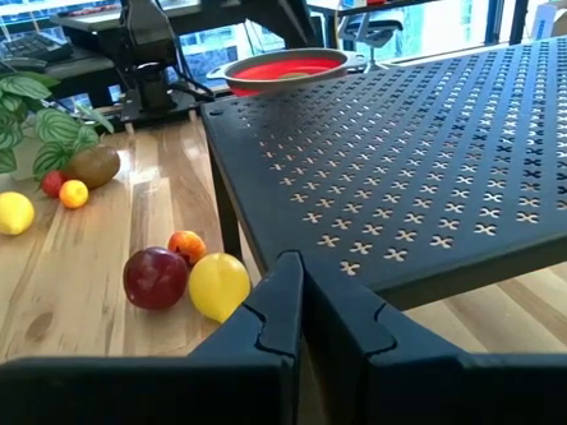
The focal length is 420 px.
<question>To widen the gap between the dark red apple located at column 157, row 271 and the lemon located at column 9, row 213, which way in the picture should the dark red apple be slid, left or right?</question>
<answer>right</answer>
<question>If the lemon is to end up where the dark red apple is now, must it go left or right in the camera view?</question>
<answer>right</answer>
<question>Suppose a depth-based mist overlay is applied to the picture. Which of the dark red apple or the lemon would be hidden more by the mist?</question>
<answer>the lemon</answer>
